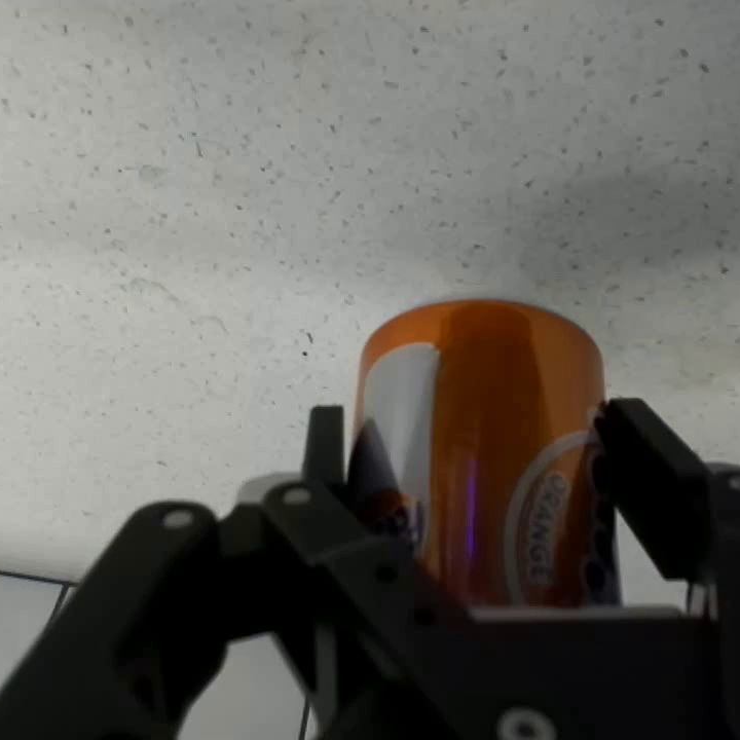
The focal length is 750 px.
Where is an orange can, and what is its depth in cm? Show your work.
Position in the image: (496, 443)
Edge pixels: (390, 461), (594, 448)
Size in pixels = √((594 - 390)² + (461 - 448)²) = 204 px
Physical size ≈ 4.0 cm
Depth = focal length · physical size / size in pixels = 750 · 4.0 / 204 = 14.7 cm
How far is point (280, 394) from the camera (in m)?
0.36
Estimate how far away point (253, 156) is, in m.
0.26
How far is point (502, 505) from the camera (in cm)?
13.4
